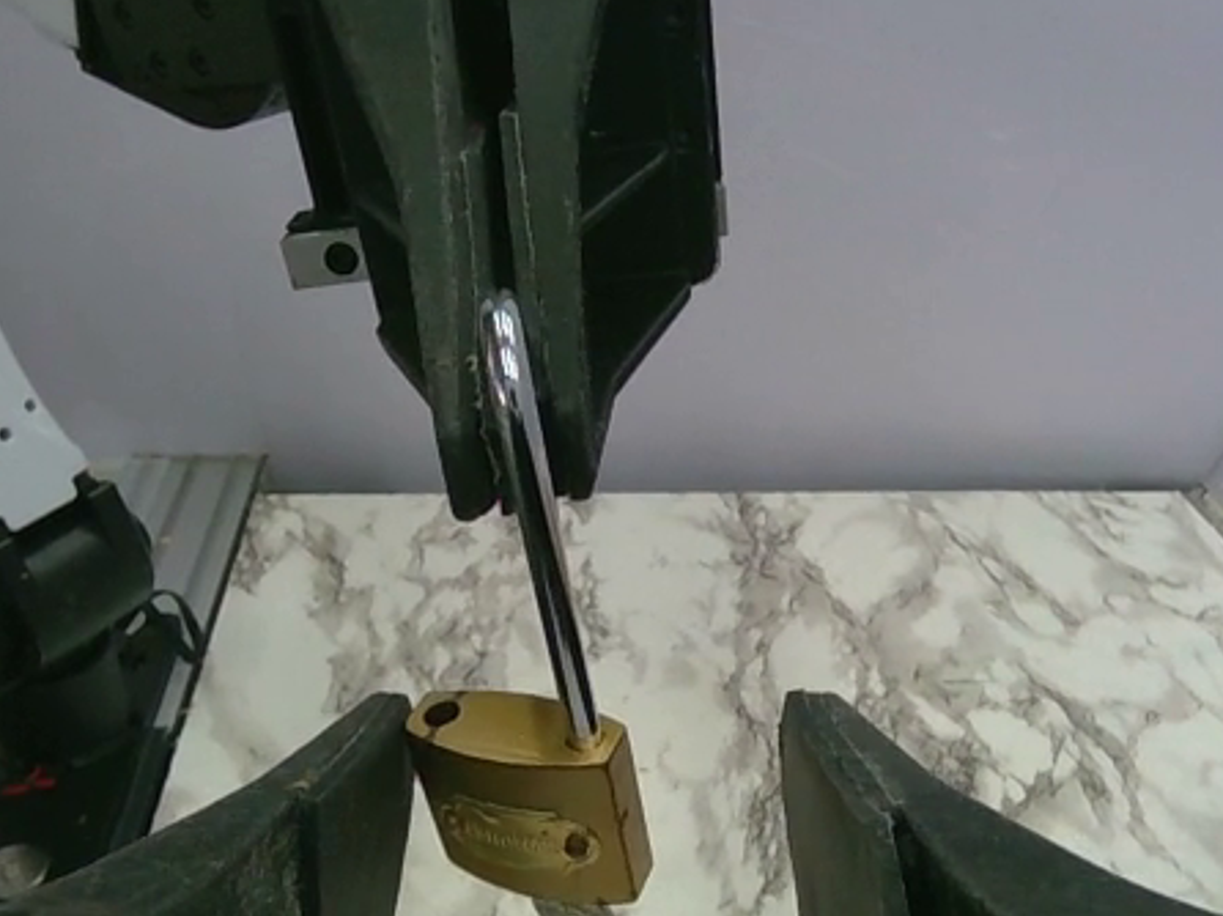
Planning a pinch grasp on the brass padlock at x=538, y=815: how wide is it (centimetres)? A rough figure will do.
3 centimeters

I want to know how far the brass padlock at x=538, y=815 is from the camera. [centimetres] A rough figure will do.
14 centimeters

